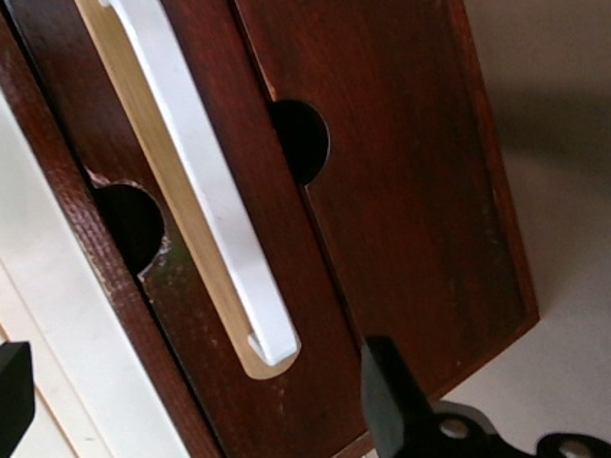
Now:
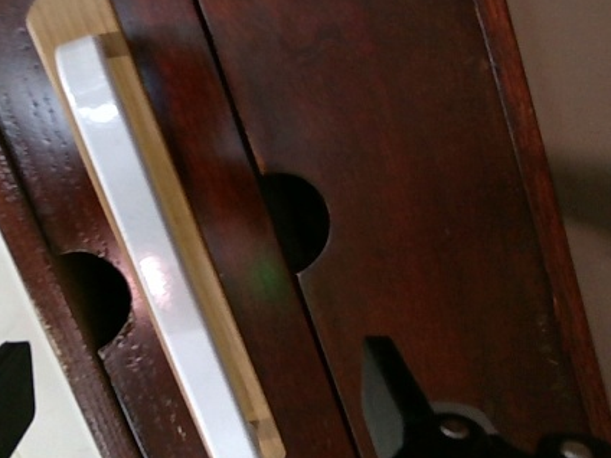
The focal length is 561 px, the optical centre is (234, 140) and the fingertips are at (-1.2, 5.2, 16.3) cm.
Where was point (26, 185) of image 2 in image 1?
[64, 123]
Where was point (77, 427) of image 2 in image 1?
[122, 348]
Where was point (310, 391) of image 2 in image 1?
[317, 288]
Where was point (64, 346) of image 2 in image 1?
[107, 274]
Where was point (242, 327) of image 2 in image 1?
[261, 239]
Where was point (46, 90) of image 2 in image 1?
[80, 32]
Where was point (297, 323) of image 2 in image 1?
[304, 230]
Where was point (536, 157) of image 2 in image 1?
[476, 78]
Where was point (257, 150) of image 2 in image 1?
[268, 80]
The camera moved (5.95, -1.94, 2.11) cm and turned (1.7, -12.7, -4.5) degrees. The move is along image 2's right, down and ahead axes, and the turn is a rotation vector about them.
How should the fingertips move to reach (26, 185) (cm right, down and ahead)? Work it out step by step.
Match in image 1: (64, 123)
Lens distortion: small
With the camera's turn undone = (64, 123) rotated by (-1.7, 12.7, 4.5) degrees = (194, 132)
Parallax in x = 194 - 26 = 168 px
Pixels from centre = 194 - 234 = -40 px
Depth = (focal length × move right - pixels from centre × move ahead) / parallax = (561 × 5.95 - (-40) × 2.11) / 168 = (3337.95 - (-84.4)) / 168 = 3422.35 / 168 = 20.4 cm
Right of the camera = (x - centre x) × depth / focal length = (26 - 234) × 20.4 / 561 = -7.6 cm
Down from the camera = (y - centre y) × depth / focal length = (185 - 140) × 20.4 / 561 = 1.6 cm
From the fingertips = (right, down, depth) - fingertips = (-7.6, 1.6, 20.4) - (-1.2, 5.2, 16.3) = (-6.4, -3.6, 4.1) cm
Would the fingertips close on that exact spot? no
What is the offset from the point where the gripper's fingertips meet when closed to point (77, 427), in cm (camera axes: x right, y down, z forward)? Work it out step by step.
Match in image 1: (122, 348)
Lens distortion: small
With the camera's turn undone = (122, 348) rotated by (-1.7, 12.7, 4.5) degrees = (231, 358)
Parallax in x = 231 - 77 = 154 px
Pixels from centre = 231 - 234 = -3 px
Depth = (focal length × move right - pixels from centre × move ahead) / parallax = (561 × 5.95 - (-3) × 2.11) / 154 = (3337.95 - (-6.33)) / 154 = 3344.28 / 154 = 21.7 cm
Right of the camera = (x - centre x) × depth / focal length = (77 - 234) × 21.7 / 561 = -6.1 cm
Down from the camera = (y - centre y) × depth / focal length = (427 - 140) × 21.7 / 561 = 11.1 cm
From the fingertips = (right, down, depth) - fingertips = (-6.1, 11.1, 21.7) - (-1.2, 5.2, 16.3) = (-4.9, 5.9, 5.4) cm
Would the fingertips close on that exact spot? no
